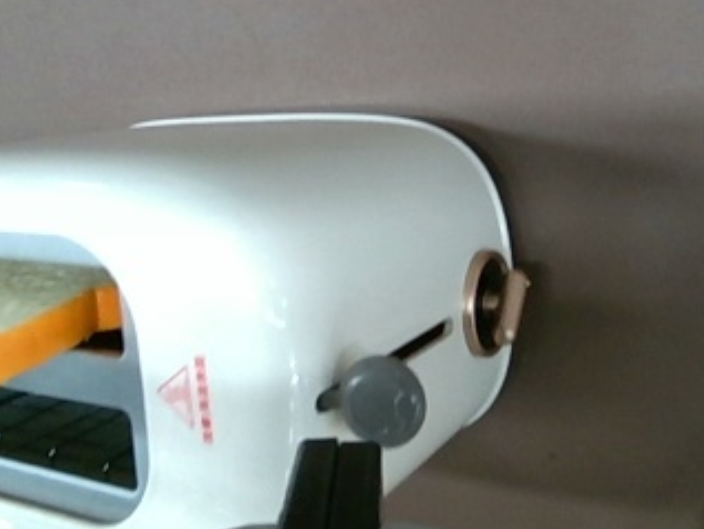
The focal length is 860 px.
Question: width of the pale grey round toaster button in cm?
Answer: 2.3 cm.

